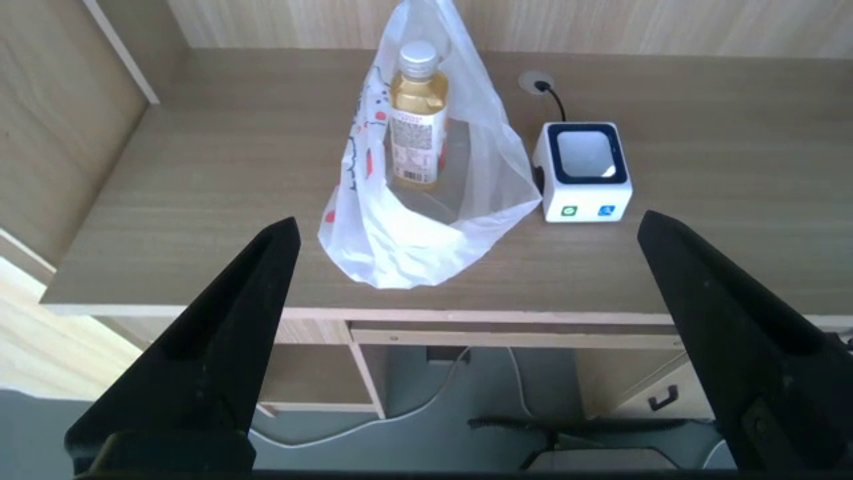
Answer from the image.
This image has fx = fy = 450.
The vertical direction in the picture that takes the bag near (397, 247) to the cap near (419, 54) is up.
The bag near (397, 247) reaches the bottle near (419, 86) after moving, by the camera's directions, 2.0 cm right, 16.5 cm up and 2.7 cm forward.
